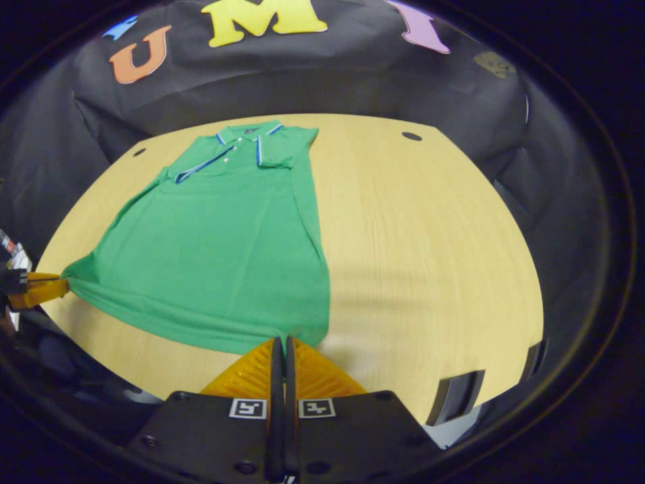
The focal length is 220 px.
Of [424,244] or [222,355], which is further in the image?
[424,244]

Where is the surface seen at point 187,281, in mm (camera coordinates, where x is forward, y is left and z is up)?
(209, 153, -53)

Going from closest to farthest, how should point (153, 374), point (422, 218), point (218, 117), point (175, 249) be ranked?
1. point (153, 374)
2. point (175, 249)
3. point (422, 218)
4. point (218, 117)

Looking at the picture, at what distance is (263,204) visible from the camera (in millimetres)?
290

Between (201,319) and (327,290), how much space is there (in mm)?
136

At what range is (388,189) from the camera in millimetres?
318

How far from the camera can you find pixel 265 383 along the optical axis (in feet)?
0.26

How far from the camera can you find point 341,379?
0.09m

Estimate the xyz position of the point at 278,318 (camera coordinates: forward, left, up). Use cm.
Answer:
(19.3, 4.0, -8.4)

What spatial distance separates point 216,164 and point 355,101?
46.5cm

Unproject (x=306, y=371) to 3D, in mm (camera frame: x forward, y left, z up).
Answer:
(96, 5, -78)

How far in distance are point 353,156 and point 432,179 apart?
0.513 feet

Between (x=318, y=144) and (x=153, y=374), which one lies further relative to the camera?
(x=318, y=144)

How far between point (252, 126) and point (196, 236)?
1.365 feet

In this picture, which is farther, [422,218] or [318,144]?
[318,144]

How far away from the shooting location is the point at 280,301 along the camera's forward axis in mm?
205

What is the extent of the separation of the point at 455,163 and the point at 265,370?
1.750 feet

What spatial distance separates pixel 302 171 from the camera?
33.9 cm

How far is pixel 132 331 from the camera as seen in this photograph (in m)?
0.16

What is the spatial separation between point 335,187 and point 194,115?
24.55 inches

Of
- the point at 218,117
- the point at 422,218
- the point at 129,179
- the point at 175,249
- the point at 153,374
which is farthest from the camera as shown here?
the point at 218,117

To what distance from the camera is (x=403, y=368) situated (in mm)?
163

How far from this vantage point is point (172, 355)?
0.15m
